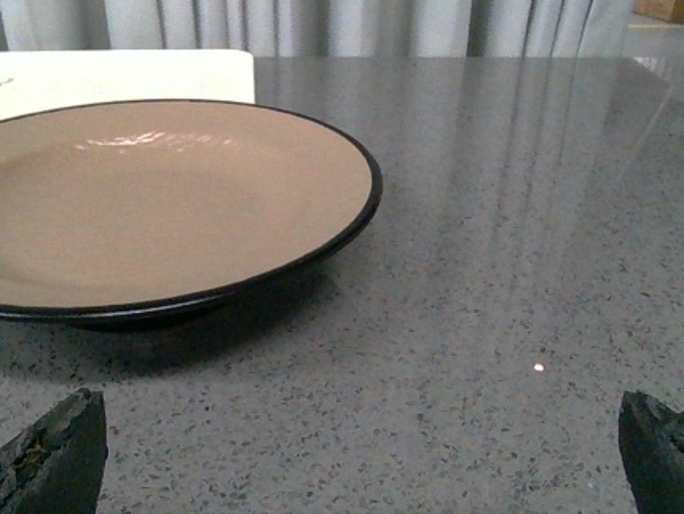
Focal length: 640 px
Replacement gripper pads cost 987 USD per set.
If I'm looking through this camera, how far away is the empty beige plate @ 104,205 in centimeters? Tell me briefly.

About 32.2 cm.

Depth-wise, how much farther is the cream tray @ 10,93 than the spot at pixel 85,260 in centimeters? Tell me briefly.

26.6 cm, approximately.

What depth would a depth sensor at the camera report for the spot at pixel 370,82 in centimeters? Tell me briefly.

About 61.8 cm.

What's the distance between the cream tray @ 10,93 and the empty beige plate @ 104,205 in centimeters? Tell me briefly.

About 31.1 cm, straight-line.

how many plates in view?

one

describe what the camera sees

A beige plate with a black rim sits on a speckled grey tabletop beside a cream flat object, with a pale curtain behind and dark gripper fingertips at the bottom corners.

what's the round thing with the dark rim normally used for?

serving or eating food

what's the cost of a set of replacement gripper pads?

987 USD

